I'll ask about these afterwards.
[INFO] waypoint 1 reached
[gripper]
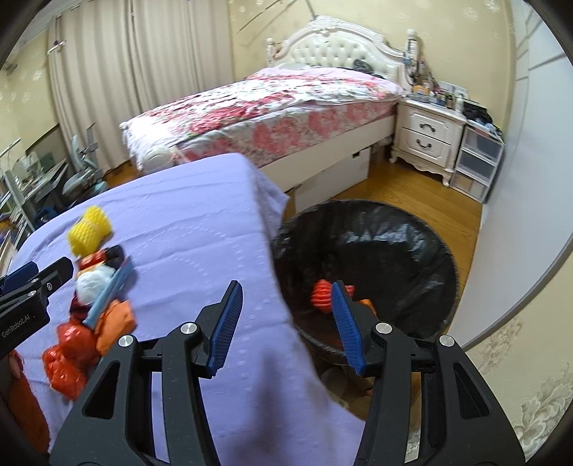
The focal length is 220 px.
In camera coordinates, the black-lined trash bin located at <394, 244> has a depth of 0.33 meters.
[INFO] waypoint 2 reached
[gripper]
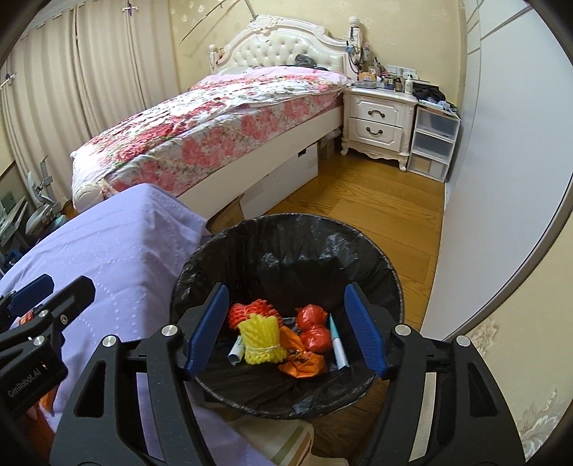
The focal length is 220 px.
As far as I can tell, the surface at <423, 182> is 1.34 meters from the camera.
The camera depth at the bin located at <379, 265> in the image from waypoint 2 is 0.25 meters.
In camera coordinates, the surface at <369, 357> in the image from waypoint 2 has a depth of 0.07 meters.
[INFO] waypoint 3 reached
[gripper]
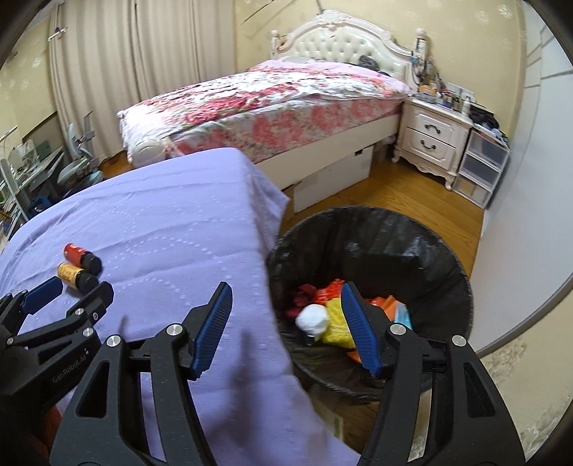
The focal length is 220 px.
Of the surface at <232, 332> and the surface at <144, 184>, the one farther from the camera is the surface at <144, 184>.
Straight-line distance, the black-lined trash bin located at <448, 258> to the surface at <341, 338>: 0.19 meters.
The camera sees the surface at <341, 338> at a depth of 0.25 meters.
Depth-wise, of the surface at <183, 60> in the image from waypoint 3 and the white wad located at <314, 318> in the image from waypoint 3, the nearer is the white wad located at <314, 318> in the image from waypoint 3.
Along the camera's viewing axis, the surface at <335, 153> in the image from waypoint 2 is 1.69 meters out.
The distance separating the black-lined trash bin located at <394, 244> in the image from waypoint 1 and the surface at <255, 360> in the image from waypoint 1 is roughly 0.29 meters.
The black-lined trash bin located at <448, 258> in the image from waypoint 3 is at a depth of 0.25 meters.
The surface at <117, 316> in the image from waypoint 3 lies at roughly 0.13 meters from the camera.
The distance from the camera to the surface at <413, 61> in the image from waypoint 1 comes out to 1.19 meters.
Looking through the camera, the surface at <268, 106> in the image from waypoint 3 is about 0.66 meters away.
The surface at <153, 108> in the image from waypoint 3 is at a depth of 0.79 meters.
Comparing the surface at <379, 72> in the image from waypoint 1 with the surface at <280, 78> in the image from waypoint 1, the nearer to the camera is the surface at <379, 72> in the image from waypoint 1.
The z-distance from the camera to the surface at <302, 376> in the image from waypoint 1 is 0.12 meters.
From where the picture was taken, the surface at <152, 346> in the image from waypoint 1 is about 0.07 meters away.
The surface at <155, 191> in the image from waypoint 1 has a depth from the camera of 0.32 meters.
